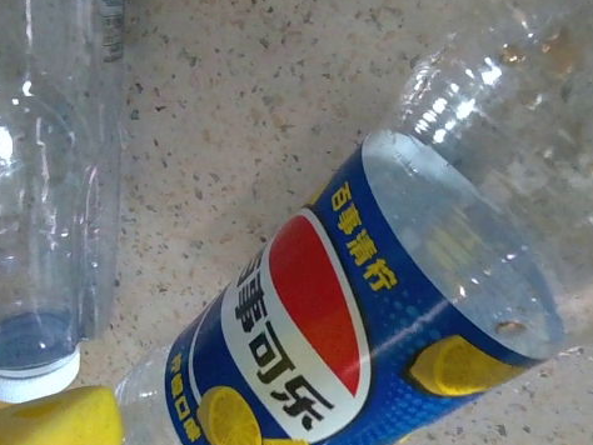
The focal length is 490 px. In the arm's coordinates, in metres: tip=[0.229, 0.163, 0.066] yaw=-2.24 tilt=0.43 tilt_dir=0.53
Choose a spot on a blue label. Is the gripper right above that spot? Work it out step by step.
Blue label: at (364, 324)
Spot straight below the gripper: (360, 410)
Error right in the picture: about 0.002 m
Error up in the picture: about 0.020 m
Picture right, in the arm's axes = (cos(yaw), sin(yaw)) = (cos(-2.24), sin(-2.24)) = (-0.620, -0.784)
Picture up, in the arm's axes = (-sin(yaw), cos(yaw)) = (0.784, -0.620)
Move = error right * picture right + error up * picture up = 0.002 * (-0.620, -0.784) + 0.020 * (0.784, -0.620) = (0.014, -0.014) m
Target = tip + move = (0.229, 0.163) + (0.014, -0.014) = (0.243, 0.149) m
Distance to move = sqrt(0.014^2 + (-0.014)^2) = 0.01980 m
Lined up (within 0.02 m)? 0.01980 < 0.02, so yes
